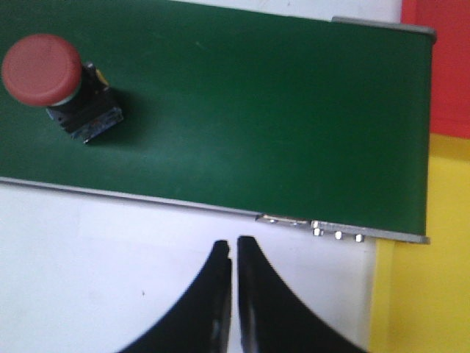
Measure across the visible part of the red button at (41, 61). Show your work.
Real size: about 3.6 cm
Edge pixels: (41, 34), (41, 105)
Apparent size = 105 - 34 = 71 px
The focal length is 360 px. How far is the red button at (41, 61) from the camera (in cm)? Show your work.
Distance from the camera = focal length * real size / apparent size = 360 * 3.6 / 71 = 18.3 cm
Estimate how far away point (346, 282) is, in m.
0.30
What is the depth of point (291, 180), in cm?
24.6
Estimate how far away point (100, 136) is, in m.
0.25
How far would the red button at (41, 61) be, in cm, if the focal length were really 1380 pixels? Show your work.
Distance from the camera = focal length * real size / apparent size = 1380 * 3.6 / 71 = 70.0 cm
